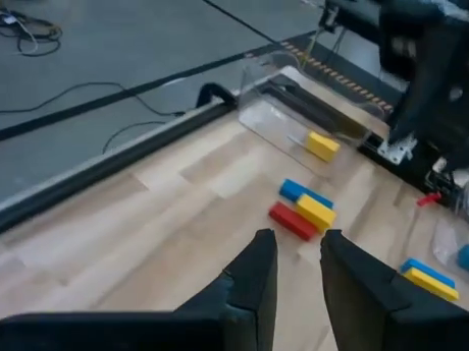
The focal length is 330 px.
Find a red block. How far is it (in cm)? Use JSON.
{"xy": [285, 217], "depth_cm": 50.2}
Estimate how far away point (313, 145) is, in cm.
64.3
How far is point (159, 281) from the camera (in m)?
0.390
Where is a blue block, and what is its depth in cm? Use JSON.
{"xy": [411, 264], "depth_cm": 50.0}
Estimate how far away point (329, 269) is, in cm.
9.0
